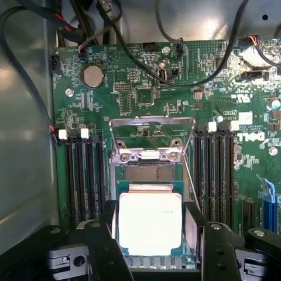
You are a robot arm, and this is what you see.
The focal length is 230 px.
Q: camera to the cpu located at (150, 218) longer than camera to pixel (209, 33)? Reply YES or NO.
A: NO
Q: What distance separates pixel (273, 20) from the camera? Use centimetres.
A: 23.4 cm
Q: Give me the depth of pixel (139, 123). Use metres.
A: 0.224 m
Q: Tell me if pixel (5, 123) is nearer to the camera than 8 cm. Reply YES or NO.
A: NO
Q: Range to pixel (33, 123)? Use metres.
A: 0.186 m
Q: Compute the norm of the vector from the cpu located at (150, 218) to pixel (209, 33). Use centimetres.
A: 19.3 cm
